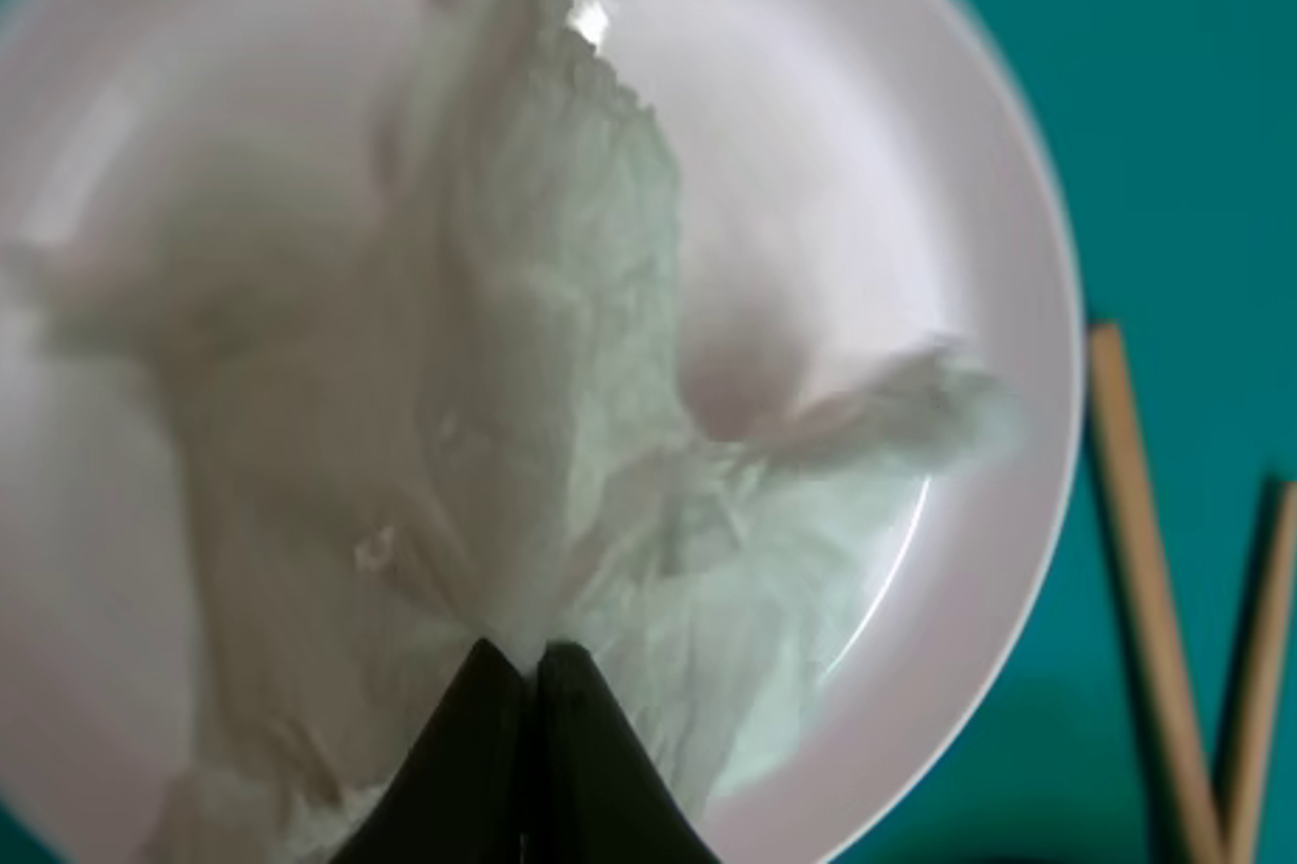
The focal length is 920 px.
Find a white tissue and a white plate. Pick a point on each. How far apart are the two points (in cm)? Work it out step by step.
White tissue: at (457, 474), depth ~ 15.5 cm
White plate: at (206, 29), depth ~ 14.3 cm
Difference in the image plane ~ 8.1 cm
Depth difference = 15.5 - 14.3 = 1.2 cm
Straight-line distance = sqrt(difference in the image plane**2 + depth difference**2) = sqrt(8.1**2 + 1.2**2) = 8.2 cm
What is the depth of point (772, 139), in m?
0.159
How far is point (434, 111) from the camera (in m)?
0.150
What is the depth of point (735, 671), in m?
0.167
